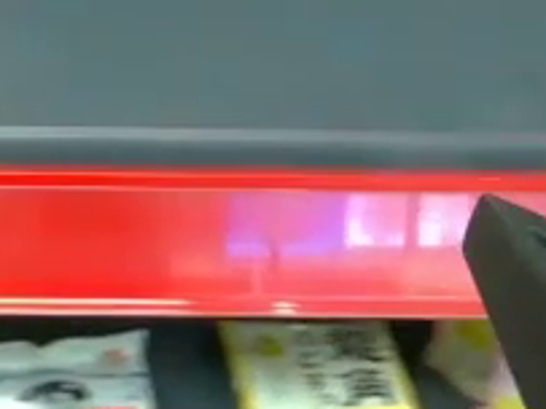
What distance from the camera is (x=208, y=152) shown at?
22.8cm

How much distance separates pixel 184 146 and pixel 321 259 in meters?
0.046

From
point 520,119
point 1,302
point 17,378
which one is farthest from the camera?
point 17,378

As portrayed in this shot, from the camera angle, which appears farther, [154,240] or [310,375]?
[310,375]

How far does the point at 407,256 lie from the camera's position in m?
0.241

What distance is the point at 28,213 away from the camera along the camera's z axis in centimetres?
21.6

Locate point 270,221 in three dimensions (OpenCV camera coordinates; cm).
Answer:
(-0.2, 0.5, 23.1)

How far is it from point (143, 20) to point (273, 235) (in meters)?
0.085

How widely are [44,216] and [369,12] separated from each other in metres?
0.130

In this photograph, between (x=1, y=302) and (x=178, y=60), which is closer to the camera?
(x=1, y=302)

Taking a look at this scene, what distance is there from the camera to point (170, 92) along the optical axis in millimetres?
242

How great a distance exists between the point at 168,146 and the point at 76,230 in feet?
0.103

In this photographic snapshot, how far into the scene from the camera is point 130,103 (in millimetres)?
236

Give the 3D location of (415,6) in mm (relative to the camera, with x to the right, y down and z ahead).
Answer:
(42, -61, 298)

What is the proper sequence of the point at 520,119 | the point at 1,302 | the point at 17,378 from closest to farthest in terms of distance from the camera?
1. the point at 1,302
2. the point at 520,119
3. the point at 17,378

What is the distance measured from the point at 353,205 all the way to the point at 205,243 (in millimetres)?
38

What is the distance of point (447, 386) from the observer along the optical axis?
67.9 centimetres

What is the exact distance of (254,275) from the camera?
0.234m

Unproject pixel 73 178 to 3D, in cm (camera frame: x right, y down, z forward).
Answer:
(-4.9, -0.6, 21.6)

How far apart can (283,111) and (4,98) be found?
0.074m

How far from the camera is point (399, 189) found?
0.773ft

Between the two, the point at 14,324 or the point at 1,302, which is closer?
the point at 1,302

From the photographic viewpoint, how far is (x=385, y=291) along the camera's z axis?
0.242 metres
